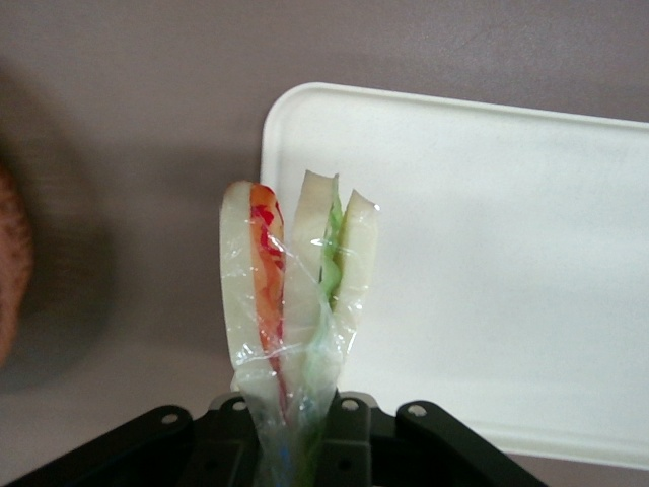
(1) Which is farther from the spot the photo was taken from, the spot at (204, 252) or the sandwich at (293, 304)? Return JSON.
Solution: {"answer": "spot at (204, 252)"}
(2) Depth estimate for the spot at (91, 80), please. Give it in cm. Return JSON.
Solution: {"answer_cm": 25.4}
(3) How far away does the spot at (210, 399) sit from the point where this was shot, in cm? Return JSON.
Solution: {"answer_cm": 33.9}
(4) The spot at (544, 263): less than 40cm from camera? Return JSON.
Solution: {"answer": true}
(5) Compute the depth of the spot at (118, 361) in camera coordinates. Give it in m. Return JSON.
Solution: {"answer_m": 0.329}
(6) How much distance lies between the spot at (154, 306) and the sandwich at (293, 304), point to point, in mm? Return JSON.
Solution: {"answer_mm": 221}
